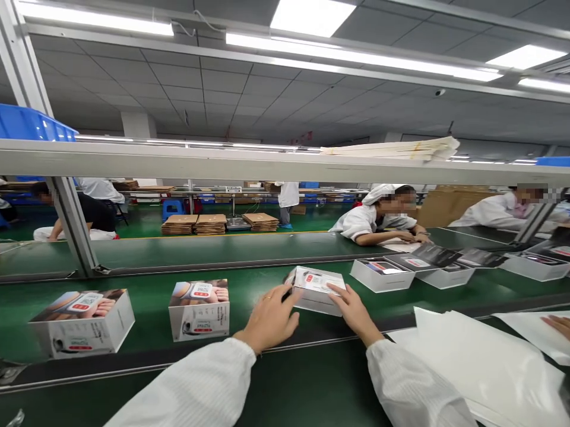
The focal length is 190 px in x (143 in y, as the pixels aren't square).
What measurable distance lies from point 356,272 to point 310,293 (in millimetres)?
274

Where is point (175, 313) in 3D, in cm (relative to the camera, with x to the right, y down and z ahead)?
(-22.0, 26.8, 34.0)

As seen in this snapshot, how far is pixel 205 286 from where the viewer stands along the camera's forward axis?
1.321ft

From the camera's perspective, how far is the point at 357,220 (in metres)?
1.177

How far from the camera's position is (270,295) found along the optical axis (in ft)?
1.316

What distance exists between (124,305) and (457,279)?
103.5 centimetres

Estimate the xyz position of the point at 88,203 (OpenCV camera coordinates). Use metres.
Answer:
(-1.809, -0.121, 1.421)

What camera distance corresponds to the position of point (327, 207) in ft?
26.388

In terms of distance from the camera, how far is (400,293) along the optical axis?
0.726m

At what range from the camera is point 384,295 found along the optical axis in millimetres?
711

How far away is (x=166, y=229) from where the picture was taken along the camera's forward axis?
8.663ft

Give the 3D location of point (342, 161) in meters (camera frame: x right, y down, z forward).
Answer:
(0.100, -0.124, 0.363)

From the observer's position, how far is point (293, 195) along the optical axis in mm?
3325

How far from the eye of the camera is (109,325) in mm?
299
